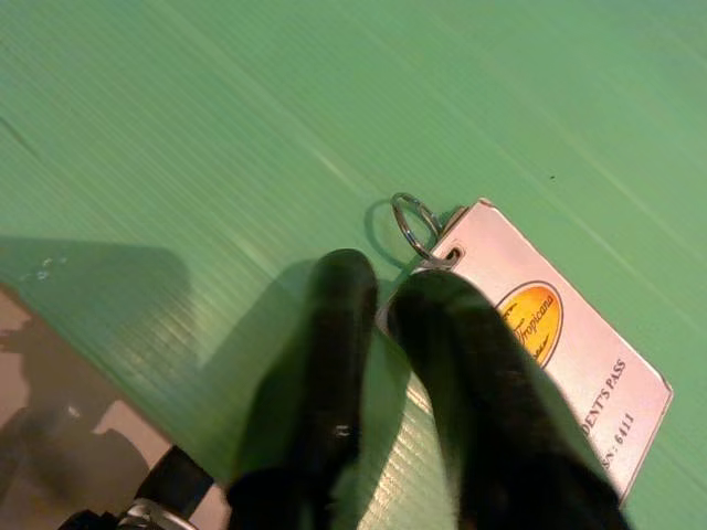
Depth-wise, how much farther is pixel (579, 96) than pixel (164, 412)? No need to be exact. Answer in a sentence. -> The depth gap between pixel (164, 412) and the farther pixel (579, 96) is 71mm.
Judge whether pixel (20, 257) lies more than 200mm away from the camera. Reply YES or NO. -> NO.
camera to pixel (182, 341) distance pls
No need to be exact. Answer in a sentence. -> Measured from the camera, pixel (182, 341) is 97mm away.
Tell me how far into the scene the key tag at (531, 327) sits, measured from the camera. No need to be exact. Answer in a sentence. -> The range from the camera to the key tag at (531, 327) is 114mm.
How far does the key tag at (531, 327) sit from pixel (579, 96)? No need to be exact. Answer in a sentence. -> The straight-line distance between pixel (579, 96) and the key tag at (531, 327) is 98mm.
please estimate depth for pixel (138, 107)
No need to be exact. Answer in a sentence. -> The distance from the camera to pixel (138, 107) is 112mm.
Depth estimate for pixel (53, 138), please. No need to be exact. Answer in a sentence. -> Measured from the camera, pixel (53, 138) is 104mm away.
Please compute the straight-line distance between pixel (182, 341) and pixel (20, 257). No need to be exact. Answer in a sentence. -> A straight line from pixel (182, 341) to pixel (20, 257) would be 38mm long.
